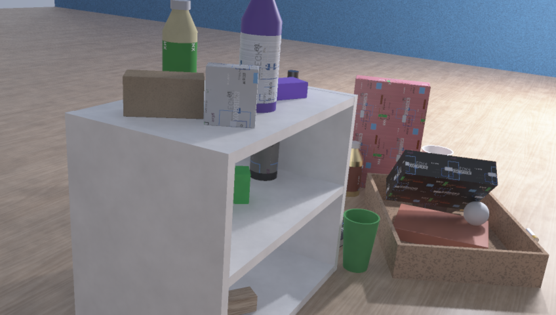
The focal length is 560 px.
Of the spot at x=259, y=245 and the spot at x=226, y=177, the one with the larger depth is the spot at x=259, y=245.
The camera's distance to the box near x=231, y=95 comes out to 0.746 m.
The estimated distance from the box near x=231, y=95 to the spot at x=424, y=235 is 0.685 m.
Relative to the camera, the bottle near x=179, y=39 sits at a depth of 0.848 m.
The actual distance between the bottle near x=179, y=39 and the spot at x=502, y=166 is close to 1.354 m.
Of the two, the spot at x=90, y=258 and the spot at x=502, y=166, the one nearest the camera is the spot at x=90, y=258.
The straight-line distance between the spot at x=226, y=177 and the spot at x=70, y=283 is 0.516 m.
